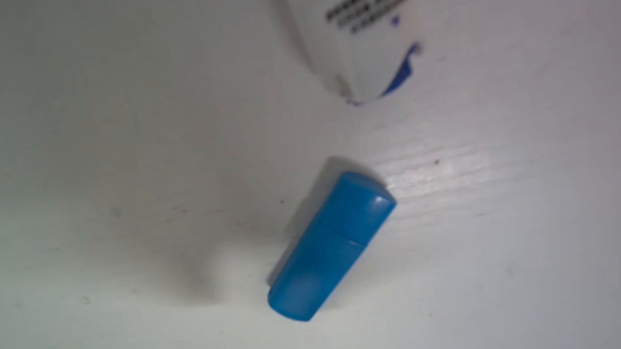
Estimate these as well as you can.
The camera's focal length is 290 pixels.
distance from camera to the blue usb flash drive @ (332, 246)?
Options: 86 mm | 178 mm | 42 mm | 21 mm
86 mm
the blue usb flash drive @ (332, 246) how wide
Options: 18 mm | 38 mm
18 mm
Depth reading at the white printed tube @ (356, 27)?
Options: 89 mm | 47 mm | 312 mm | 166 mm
47 mm
